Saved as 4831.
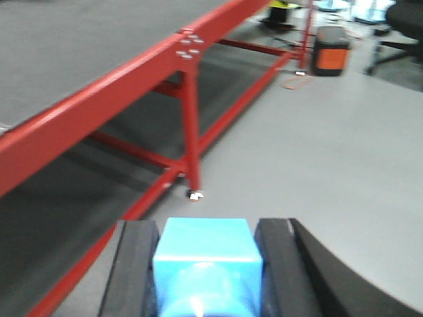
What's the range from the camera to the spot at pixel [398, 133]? About 1.90 meters.
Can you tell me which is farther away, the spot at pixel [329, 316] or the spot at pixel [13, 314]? The spot at pixel [13, 314], it's more distant.
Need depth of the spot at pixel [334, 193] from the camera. Close to 1.61 meters.
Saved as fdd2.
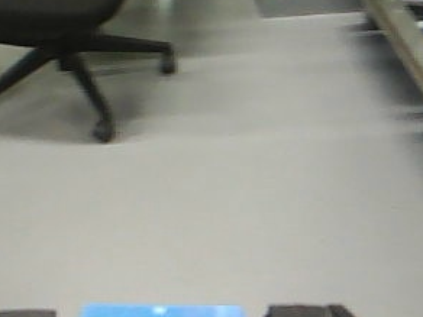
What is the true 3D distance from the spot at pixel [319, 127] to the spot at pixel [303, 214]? Straight line: 0.34 meters.
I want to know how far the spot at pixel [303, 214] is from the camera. Looks like 1.71 meters.
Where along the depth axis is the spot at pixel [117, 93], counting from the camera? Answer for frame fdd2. The camera is 2.09 meters from the spot at pixel [117, 93].
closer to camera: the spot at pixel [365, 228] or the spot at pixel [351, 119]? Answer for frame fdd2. Should be the spot at pixel [365, 228].
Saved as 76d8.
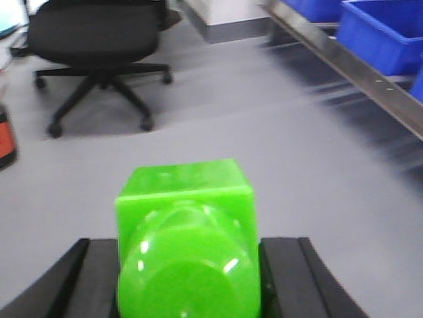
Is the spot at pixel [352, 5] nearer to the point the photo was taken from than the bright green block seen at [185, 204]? No
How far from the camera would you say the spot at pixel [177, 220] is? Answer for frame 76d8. I'd estimate 0.10 meters.
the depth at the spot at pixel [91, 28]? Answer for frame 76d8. The spot at pixel [91, 28] sits about 1.66 meters away.
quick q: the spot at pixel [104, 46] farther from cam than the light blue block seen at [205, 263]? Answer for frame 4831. Yes
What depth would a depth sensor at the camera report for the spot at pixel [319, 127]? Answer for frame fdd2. 1.97 meters from the camera.
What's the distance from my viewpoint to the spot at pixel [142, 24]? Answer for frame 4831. It's about 1.16 meters away.
